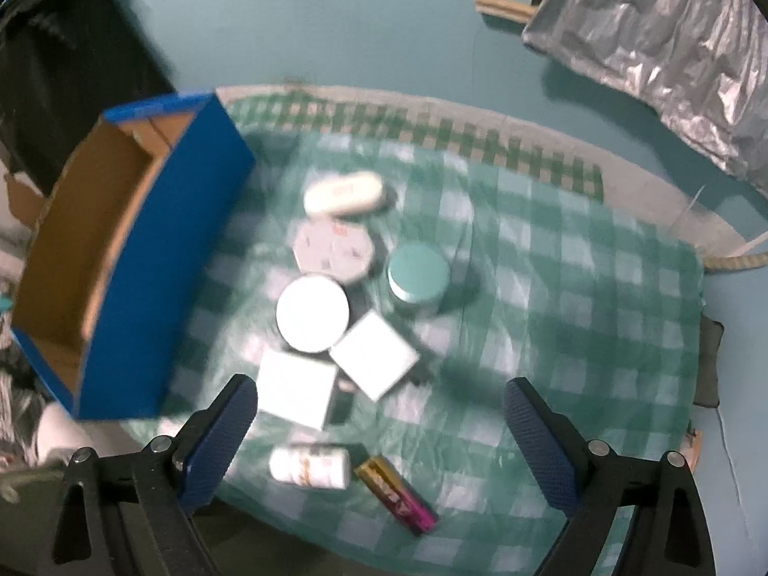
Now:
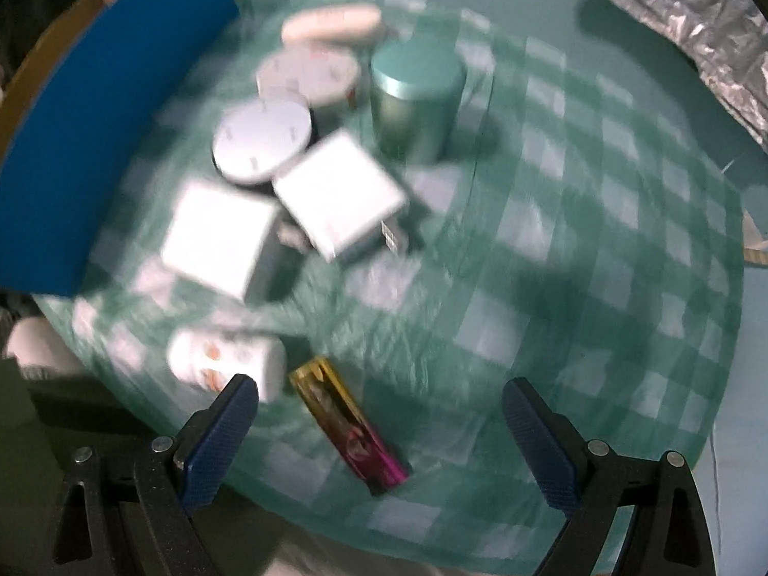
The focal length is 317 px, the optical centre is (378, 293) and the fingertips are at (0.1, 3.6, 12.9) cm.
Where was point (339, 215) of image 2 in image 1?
[377, 371]
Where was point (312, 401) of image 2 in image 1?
[371, 482]
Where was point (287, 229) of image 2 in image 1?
[343, 381]
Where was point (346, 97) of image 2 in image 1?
[367, 272]
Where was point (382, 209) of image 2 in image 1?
[405, 368]
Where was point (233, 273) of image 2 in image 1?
[313, 414]
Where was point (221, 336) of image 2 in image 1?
[308, 451]
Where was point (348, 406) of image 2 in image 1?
[394, 483]
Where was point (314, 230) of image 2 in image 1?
[363, 384]
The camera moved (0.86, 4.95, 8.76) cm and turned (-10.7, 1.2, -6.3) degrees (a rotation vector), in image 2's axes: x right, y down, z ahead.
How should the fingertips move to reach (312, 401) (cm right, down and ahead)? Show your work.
Match in image 1: (371, 482)
Lens distortion: significant, but it mostly cancels in the depth
With the camera's turn undone = (371, 482) rotated by (10.7, -1.2, 6.3) degrees = (349, 407)
Parallax in x = 349 - 312 = 37 px
Pixels from centre = 349 - 378 = -29 px
Depth = (focal length * move right - pixels from centre * move ahead) / parallax = (317 * 0.86 - (-29) * 8.76) / 37 = (272.62 - (-254.04)) / 37 = 526.66 / 37 = 14.2 cm
Right of the camera ≈ -3.1 cm
Down from the camera ≈ 5.1 cm
Offset = (right, down, depth) - fingertips = (-3.1, 5.1, 14.2) - (0.1, 3.6, 12.9) = (-3.2, 1.5, 1.3) cm
Would closing now pinch that exact spot? maybe
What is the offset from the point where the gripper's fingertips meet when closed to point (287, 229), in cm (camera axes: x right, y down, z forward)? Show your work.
Match in image 1: (343, 381)
Lens distortion: too large to triangulate
Depth by eye ≈ 14.9 cm
Right of the camera ≈ -4.5 cm
Down from the camera ≈ -3.1 cm
Offset = (right, down, depth) - fingertips = (-4.5, -3.1, 14.9) - (0.1, 3.6, 12.9) = (-4.6, -6.7, 2.0) cm
Would closing now pinch that exact spot? no
